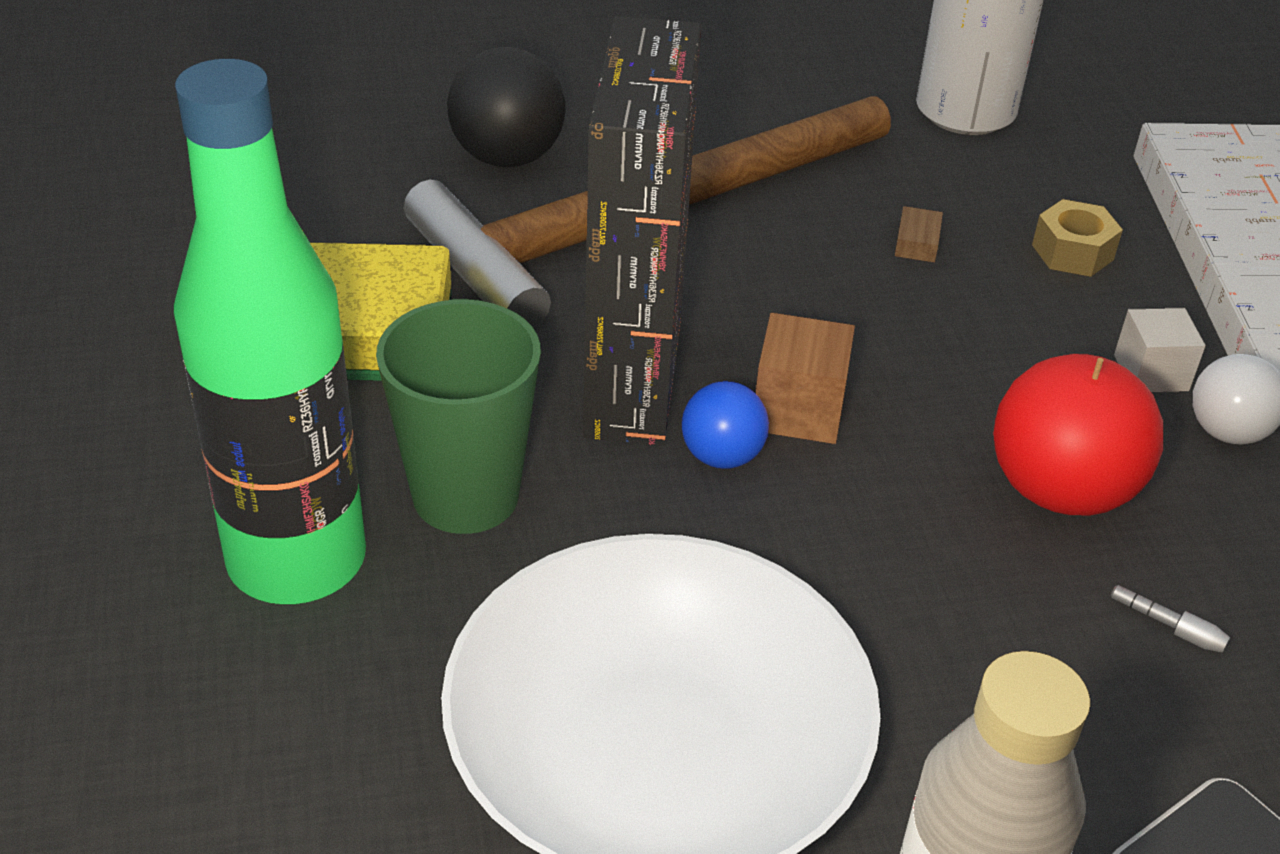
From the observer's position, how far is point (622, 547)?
0.654 metres

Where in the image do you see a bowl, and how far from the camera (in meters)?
(660, 702), 0.633 meters

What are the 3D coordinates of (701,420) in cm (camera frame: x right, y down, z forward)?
(2.8, -0.3, 71.5)

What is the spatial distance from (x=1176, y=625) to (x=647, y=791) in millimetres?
240

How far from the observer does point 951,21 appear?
0.916 m

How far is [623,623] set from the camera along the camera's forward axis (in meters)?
0.654

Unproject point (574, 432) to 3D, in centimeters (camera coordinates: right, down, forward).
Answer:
(-3.1, 0.3, 75.3)

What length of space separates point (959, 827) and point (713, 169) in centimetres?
49.3

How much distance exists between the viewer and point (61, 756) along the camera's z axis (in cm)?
60.8

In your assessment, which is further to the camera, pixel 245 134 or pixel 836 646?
pixel 836 646

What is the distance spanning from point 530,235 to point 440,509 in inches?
7.81

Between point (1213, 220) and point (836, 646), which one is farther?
point (1213, 220)

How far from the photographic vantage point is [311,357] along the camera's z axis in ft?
1.937

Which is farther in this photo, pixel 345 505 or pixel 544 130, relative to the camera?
pixel 544 130

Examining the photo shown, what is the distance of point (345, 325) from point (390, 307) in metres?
0.025

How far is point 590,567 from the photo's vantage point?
0.652 metres

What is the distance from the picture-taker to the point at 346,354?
2.502ft

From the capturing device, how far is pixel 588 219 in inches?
26.19

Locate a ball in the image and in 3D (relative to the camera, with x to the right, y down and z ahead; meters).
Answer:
(1238, 399), at (0.277, -0.013, 0.737)
